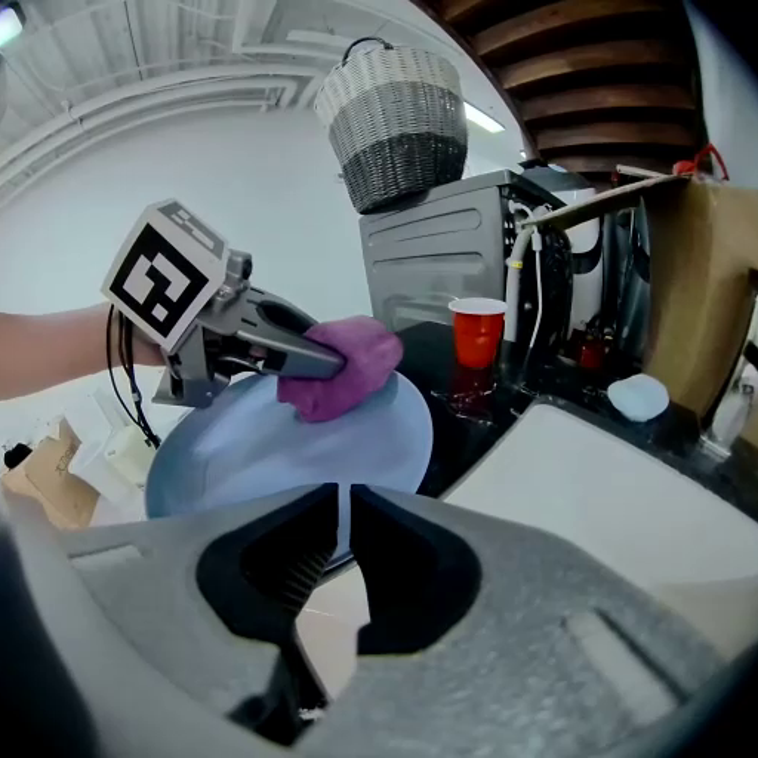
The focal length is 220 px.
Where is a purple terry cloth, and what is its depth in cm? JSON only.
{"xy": [372, 351], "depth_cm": 21.6}
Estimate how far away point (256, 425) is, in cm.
23.6
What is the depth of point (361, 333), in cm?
21.4
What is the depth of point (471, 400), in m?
0.22
